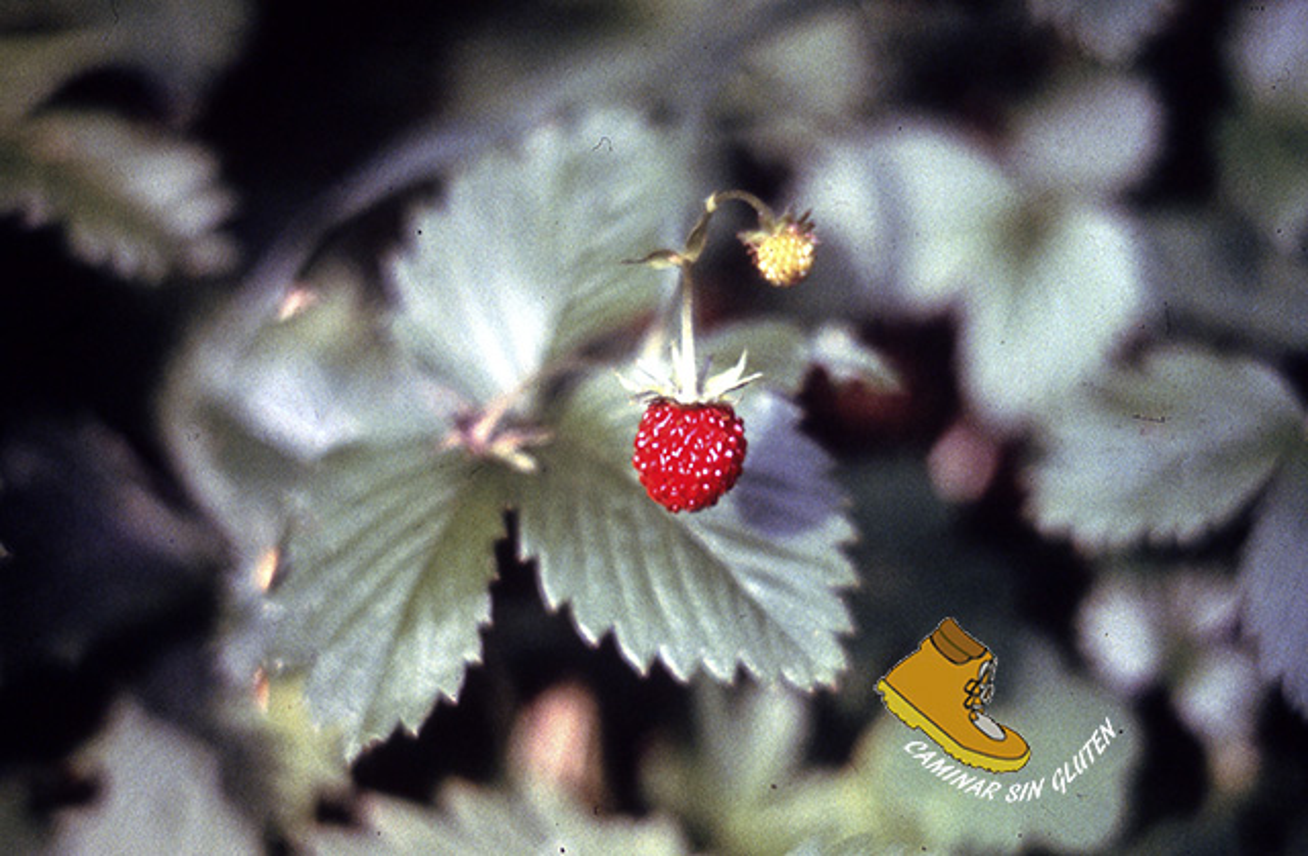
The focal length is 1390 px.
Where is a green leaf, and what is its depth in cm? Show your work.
Position in the image: (699, 556)
Edges: (528, 479), (847, 613)
Span in the image = sqrt((847 - 528)^2 + (613 - 479)^2) = 346 px
Real span ≈ 3.9 cm
Distance from the camera = focal length * real span / span in the image = 1390 * 3.9 / 346 = 15.7 cm
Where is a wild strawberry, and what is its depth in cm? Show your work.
Position in the image: (689, 452)
Edges: (655, 501), (724, 403)
Span in the image = sqrt((724 - 655)^2 + (501 - 403)^2) = 120 px
Real span ≈ 1.2 cm
Distance from the camera = focal length * real span / span in the image = 1390 * 1.2 / 120 = 13.9 cm
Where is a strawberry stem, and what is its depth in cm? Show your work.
Position in the image: (687, 342)
Edges: (687, 268), (687, 399)
Span in the image = 399 - 268 = 131 px
Real span ≈ 1.4 cm
Distance from the camera = focal length * real span / span in the image = 1390 * 1.4 / 131 = 14.9 cm
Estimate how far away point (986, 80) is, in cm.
21.8
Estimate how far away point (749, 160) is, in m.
0.213
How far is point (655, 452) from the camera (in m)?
0.143
